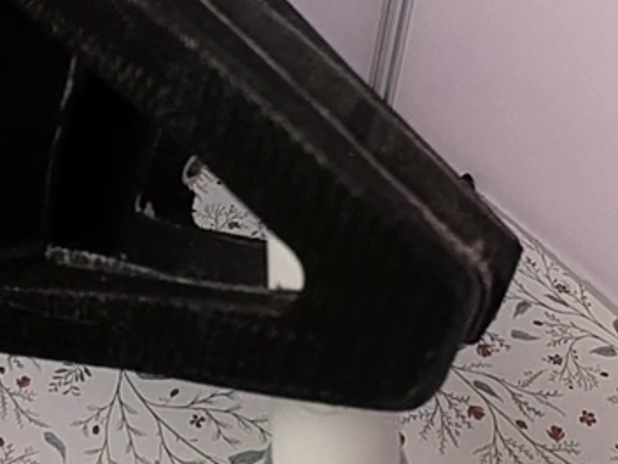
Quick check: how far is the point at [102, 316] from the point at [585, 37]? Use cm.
Roughly 64.1 cm
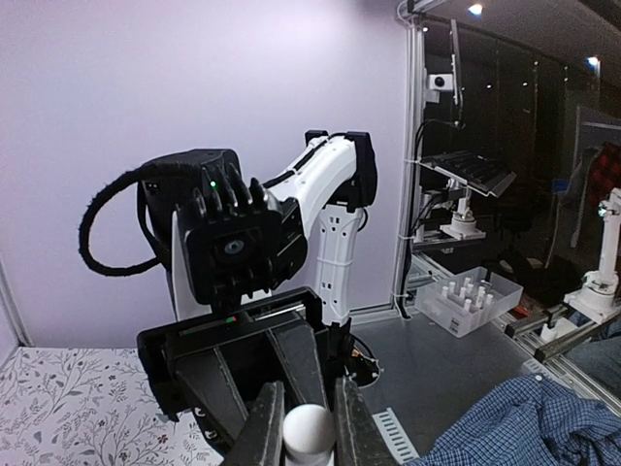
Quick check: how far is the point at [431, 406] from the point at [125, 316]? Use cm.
Roughly 69.0 cm
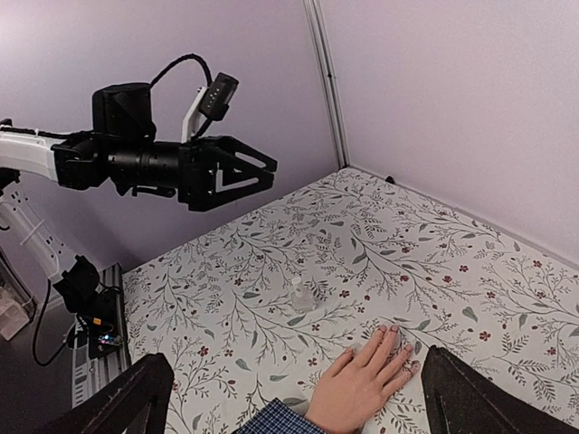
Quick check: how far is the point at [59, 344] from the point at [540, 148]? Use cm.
Roughly 102.2 cm
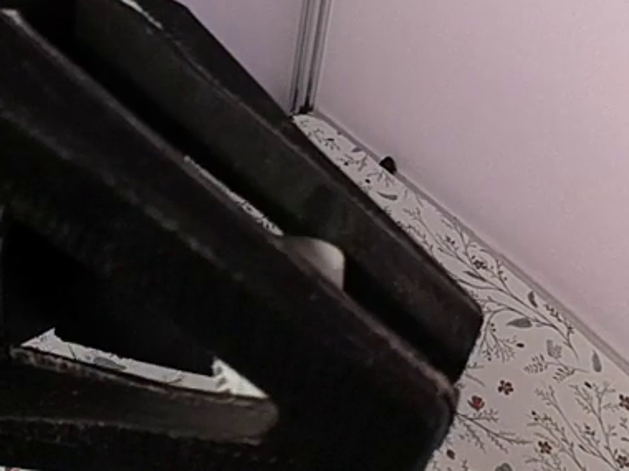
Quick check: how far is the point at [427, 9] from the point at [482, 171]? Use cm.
Roughly 21.6 cm
